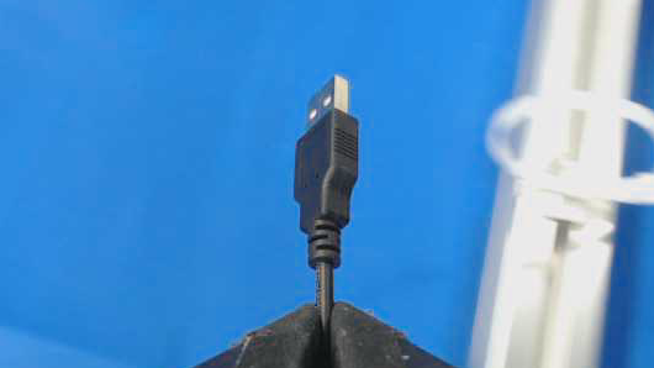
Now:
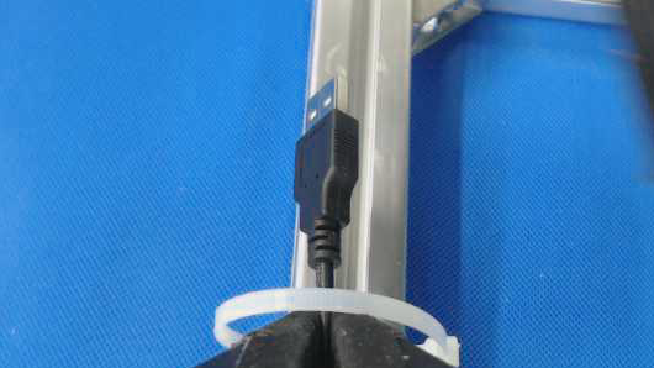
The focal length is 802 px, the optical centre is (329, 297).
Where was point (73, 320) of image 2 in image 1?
hidden
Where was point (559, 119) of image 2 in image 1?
out of view
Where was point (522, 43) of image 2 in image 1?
out of view
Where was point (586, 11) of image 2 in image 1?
out of view
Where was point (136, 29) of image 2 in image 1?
out of view
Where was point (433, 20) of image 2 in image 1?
out of view
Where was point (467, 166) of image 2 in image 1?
out of view
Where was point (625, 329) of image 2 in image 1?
out of view
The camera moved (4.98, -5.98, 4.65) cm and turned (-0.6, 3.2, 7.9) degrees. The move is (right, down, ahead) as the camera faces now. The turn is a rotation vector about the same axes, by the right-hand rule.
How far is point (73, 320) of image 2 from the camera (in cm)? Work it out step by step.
Match in image 1: hidden, so can't triangulate
Depth by eye: about 23.1 cm
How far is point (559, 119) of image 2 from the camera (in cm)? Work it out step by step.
Match in image 1: out of view, so can't triangulate
Depth by eye: about 27.1 cm
